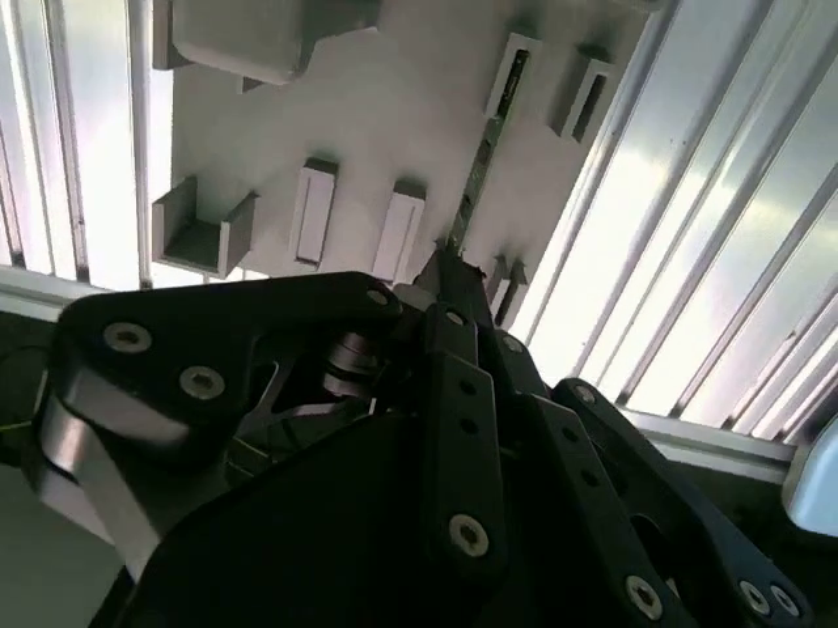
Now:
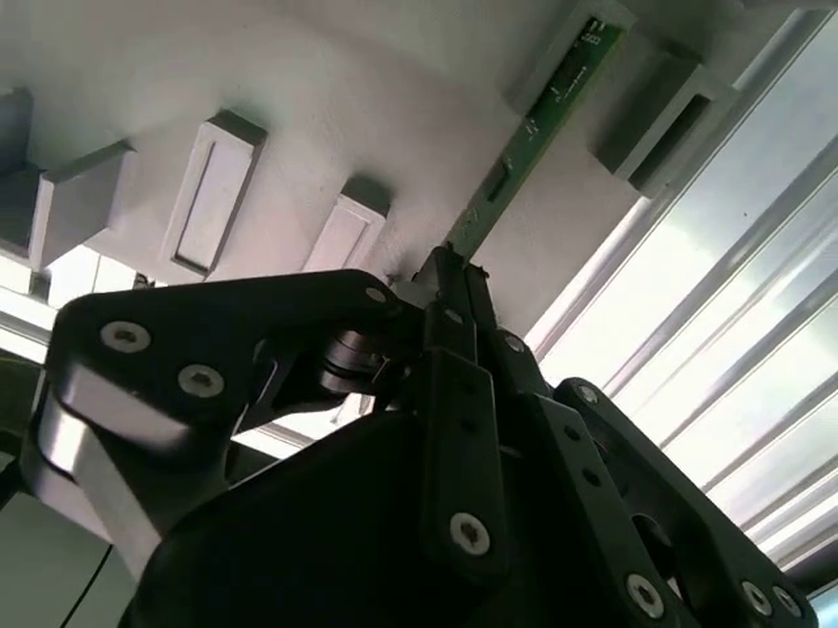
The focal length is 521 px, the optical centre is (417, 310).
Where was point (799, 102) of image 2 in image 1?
[682, 57]
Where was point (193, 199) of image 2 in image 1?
[302, 218]
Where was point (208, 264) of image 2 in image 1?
[317, 259]
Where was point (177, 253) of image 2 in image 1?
[297, 255]
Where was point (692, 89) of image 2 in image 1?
[592, 73]
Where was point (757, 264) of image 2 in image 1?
[692, 177]
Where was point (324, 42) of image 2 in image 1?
[363, 101]
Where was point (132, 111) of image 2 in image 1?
[256, 172]
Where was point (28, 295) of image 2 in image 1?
hidden
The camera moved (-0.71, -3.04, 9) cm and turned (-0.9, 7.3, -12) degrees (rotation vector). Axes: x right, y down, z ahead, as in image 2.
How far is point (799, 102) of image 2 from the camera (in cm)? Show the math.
Match in image 1: (682, 57)
Lens distortion: small
With the camera's turn undone = (682, 57) rotated by (0.9, -7.3, 12) degrees = (649, 113)
Parallax in x = 649 − 799 = -150 px
Pixels from centre = 649 − 417 = 232 px
Depth = (focal length × move right − pixels from centre × move ahead) ÷ parallax = (521 × (-0.71) − 232 × 9) ÷ (-150) = (-369.91 − 2088) ÷ (-150) = -2457.91 ÷ (-150) = 16.4 cm
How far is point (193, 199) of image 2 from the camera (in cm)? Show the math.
Match in image 1: (302, 218)
Lens distortion: small
With the camera's turn undone = (302, 218) rotated by (0.9, -7.3, 12) degrees = (254, 176)
Parallax in x = 254 − 193 = 61 px
Pixels from centre = 254 − 417 = -163 px
Depth = (focal length × move right − pixels from centre × move ahead) ÷ parallax = (521 × (-0.71) − (-163) × 9) ÷ 61 = (-369.91 − (-1467)) ÷ 61 = 1097.09 ÷ 61 = 18.0 cm
